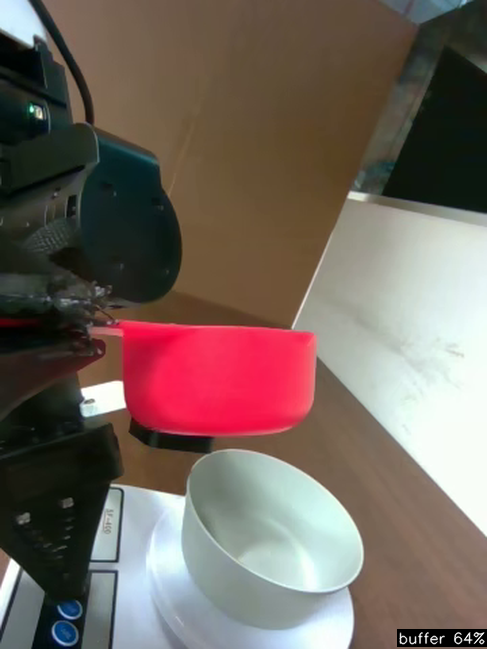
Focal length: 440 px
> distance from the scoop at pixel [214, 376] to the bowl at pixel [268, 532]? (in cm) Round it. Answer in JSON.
{"result_cm": 26}
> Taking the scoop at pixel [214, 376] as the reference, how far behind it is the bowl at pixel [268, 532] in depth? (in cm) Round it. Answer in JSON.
{"result_cm": 22}
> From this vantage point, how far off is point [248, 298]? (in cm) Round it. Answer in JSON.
{"result_cm": 110}
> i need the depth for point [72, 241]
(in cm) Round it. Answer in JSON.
{"result_cm": 15}
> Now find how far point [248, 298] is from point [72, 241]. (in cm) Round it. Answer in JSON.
{"result_cm": 95}
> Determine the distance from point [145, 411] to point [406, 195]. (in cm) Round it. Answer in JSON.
{"result_cm": 116}
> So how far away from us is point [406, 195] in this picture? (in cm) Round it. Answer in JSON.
{"result_cm": 112}
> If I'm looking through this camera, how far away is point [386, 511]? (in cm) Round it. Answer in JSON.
{"result_cm": 49}
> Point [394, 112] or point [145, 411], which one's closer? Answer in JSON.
{"result": "point [145, 411]"}
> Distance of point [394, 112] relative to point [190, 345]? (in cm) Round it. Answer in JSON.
{"result_cm": 116}
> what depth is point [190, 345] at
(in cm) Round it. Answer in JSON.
{"result_cm": 10}
